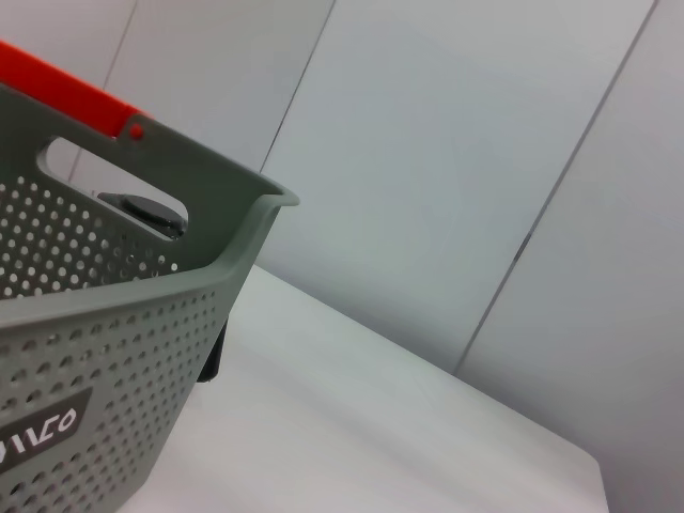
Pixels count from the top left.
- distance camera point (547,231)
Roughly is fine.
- 34 inches
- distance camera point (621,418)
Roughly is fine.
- 34 inches
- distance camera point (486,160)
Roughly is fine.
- 35 inches
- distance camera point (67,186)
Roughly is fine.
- 16 inches
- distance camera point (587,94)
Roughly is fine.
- 33 inches
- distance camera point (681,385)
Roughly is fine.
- 33 inches
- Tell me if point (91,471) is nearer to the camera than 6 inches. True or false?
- False
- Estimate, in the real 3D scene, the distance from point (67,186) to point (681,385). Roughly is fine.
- 31 inches
